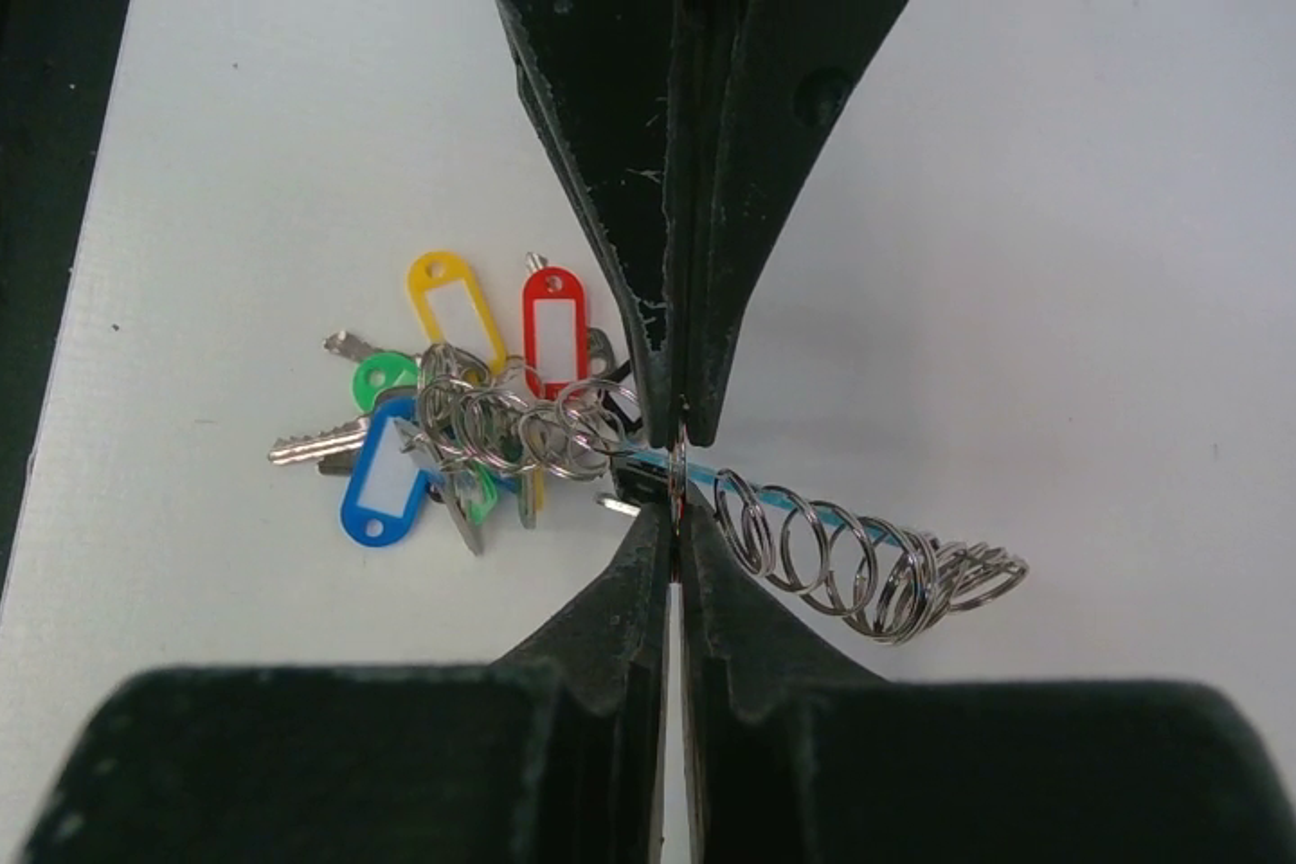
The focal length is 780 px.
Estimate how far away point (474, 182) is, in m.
0.28
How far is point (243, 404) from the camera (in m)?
0.24
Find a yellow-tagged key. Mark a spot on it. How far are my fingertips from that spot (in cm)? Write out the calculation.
Where the fingertips would meet: at (673, 522), depth ≈ 14.9 cm
Yellow-tagged key: at (445, 296), depth ≈ 26.7 cm
Forward = object depth - fingertip depth = 26.7 - 14.9 = 11.8 cm
Right of the fingertips ≈ -8.0 cm
Down from the fingertips ≈ -6.4 cm
Straight-line distance = sqrt(forward^2 + right^2 + down^2) = sqrt(11.8^2 + (-8.0)^2 + (-6.4)^2) = 15.6 cm
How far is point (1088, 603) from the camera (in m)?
0.37
